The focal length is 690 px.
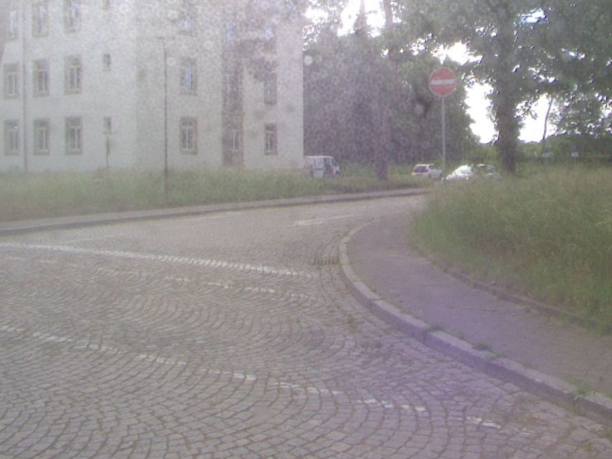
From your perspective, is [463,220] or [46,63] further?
[46,63]

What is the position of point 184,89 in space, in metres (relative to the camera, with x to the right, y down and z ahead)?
(-7.35, -8.24, 42.33)

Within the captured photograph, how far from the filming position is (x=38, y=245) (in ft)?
44.5

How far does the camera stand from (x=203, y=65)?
143 feet

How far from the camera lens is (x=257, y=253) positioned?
40.1ft

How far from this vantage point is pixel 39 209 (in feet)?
64.9

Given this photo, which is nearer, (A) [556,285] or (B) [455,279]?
(A) [556,285]

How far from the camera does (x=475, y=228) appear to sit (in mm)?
9528

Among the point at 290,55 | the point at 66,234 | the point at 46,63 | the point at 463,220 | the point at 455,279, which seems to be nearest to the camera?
the point at 455,279

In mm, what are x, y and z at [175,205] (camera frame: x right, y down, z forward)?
(-4289, -788, 23431)

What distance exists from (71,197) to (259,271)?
12864 mm

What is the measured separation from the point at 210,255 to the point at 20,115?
37731 millimetres

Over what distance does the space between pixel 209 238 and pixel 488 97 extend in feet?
29.7

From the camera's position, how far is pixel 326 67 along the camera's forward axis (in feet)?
250

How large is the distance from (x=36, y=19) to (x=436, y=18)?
35.4 meters

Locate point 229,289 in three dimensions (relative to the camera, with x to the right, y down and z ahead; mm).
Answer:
(-947, 725, 9007)

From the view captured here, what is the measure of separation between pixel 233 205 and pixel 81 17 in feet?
76.0

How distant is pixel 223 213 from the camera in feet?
71.1

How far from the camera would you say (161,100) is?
40746 millimetres

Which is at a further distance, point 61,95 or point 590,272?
point 61,95

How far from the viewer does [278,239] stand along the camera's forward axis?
1456cm

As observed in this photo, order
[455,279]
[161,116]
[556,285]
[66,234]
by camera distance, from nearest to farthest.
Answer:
[556,285]
[455,279]
[66,234]
[161,116]

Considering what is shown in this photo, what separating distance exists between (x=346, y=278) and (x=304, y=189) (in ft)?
69.8
